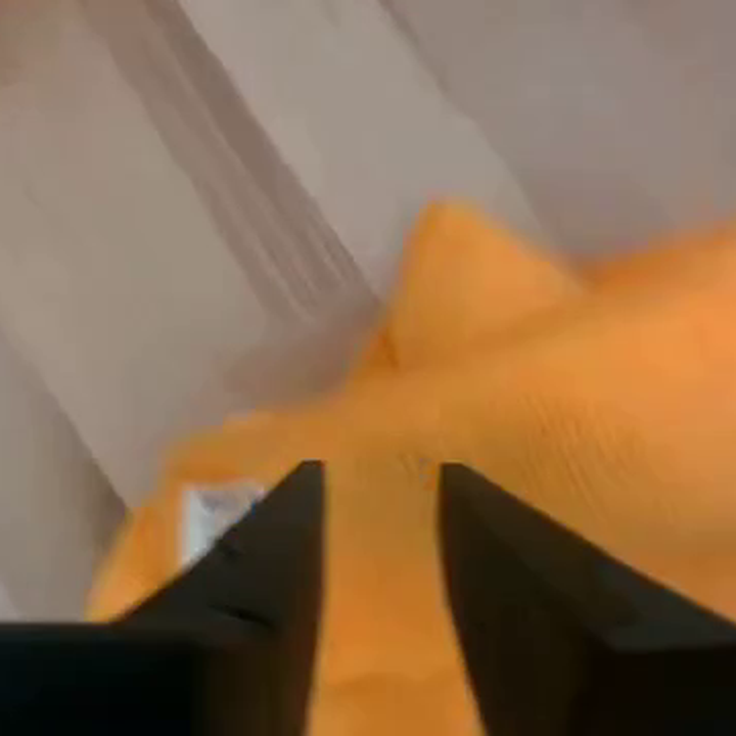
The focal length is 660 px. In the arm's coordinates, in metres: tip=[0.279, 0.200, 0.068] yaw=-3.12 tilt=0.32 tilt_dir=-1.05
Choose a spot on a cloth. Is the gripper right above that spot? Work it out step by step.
Cloth: pixel (673, 387)
Spot straight below the gripper: (406, 417)
Gap right in the picture ≈ 0.044 m
Gap up in the picture ≈ 0.016 m
Picture right, in the arm's axes = (cos(yaw), sin(yaw)) = (cos(-3.12), sin(-3.12)) = (-1.000, -0.022)
Picture up, in the arm's axes = (-sin(yaw), cos(yaw)) = (0.022, -1.000)
Move = gap right * picture right + gap up * picture up = 0.044 * (-1.000, -0.022) + 0.016 * (0.022, -1.000) = (-0.044, -0.017) m
Target = tip + move = (0.279, 0.200) + (-0.044, -0.017) = (0.235, 0.183) m
Length of the move = sqrt((-0.044)^2 + (-0.017)^2) = 0.047 m
Lined up (within 0.02 m)? 0.047 >= 0.02, so no
